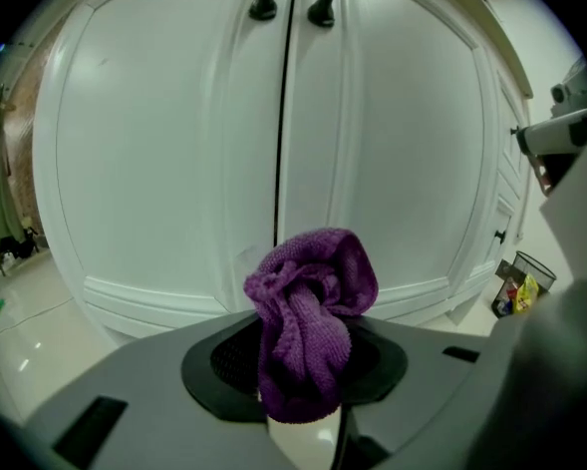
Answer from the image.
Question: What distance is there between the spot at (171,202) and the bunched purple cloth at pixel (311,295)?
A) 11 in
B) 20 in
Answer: A

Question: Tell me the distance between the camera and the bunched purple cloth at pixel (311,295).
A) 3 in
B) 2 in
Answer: A

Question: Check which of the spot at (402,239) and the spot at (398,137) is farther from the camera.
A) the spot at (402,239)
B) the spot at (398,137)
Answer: A

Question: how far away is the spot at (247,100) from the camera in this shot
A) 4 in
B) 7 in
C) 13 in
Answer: B

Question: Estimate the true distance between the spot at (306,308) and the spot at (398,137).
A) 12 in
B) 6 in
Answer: A

